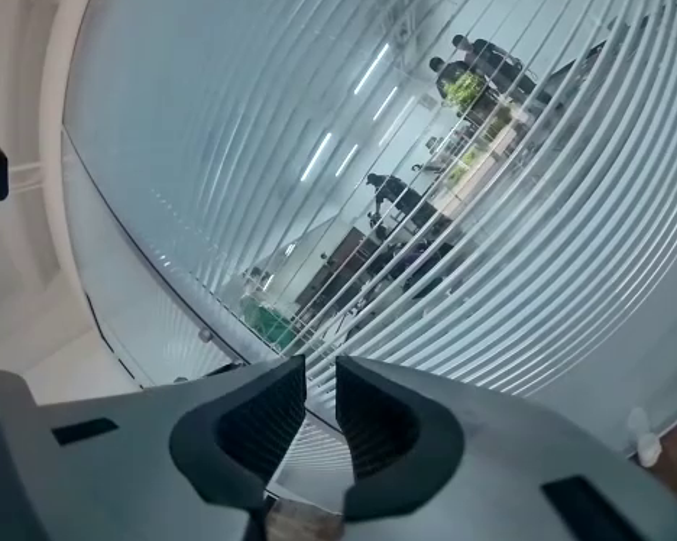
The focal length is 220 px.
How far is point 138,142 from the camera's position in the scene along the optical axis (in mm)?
292

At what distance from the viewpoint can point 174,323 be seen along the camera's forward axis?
48.1cm

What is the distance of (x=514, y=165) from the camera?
0.585ft

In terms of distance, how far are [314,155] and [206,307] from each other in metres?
0.37

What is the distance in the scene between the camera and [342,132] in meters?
0.22

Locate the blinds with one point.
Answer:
[457,167]

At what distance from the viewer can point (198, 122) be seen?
248mm

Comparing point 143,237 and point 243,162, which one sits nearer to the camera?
point 243,162

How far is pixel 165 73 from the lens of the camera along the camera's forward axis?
0.22 m

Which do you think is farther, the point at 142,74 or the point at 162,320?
the point at 162,320

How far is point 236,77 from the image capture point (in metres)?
0.21

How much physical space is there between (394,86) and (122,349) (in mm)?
1719

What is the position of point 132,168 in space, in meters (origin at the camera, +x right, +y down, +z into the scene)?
(-0.449, -0.215, 0.324)

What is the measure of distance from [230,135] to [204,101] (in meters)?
0.08

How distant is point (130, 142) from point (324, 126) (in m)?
0.45

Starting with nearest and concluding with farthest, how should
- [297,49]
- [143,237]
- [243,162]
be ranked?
1. [297,49]
2. [243,162]
3. [143,237]

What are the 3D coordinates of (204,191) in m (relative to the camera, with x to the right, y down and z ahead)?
(-0.216, -0.125, 0.299)

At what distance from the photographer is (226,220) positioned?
0.31 metres
